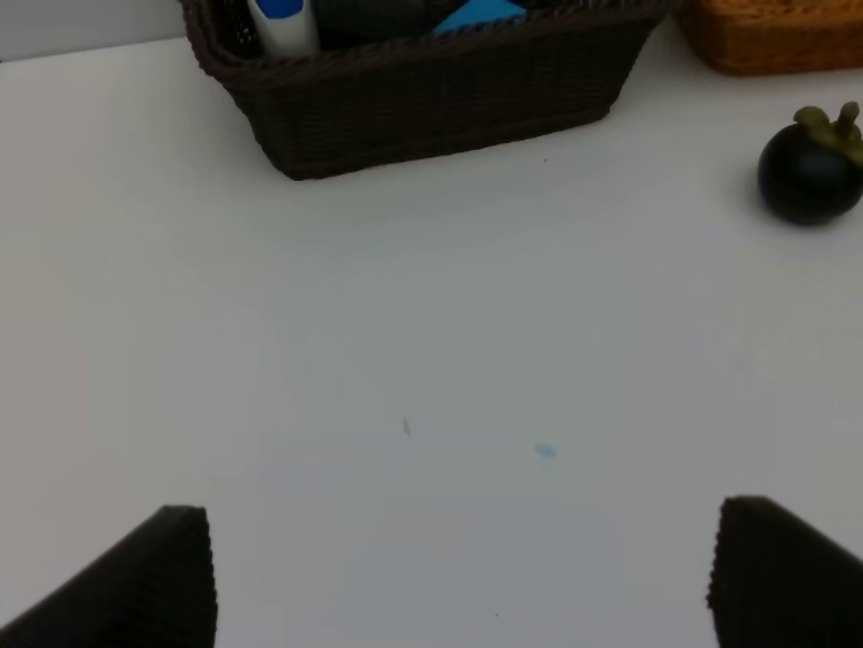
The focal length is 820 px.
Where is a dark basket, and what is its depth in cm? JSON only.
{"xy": [432, 108], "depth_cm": 49.3}
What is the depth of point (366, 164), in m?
0.523
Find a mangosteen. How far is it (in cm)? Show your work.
Pixel: (809, 169)
Edge pixels: (810, 105), (810, 224)
Size in pixels = 224 - 105 = 119 px
Actual size ≈ 6.9 cm
Depth = focal length × actual size / size in pixels = 820 × 6.9 / 119 = 47.5 cm
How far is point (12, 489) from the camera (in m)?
0.391
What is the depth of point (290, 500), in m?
0.392
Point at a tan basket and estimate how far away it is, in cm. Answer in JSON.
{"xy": [776, 33], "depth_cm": 53.7}
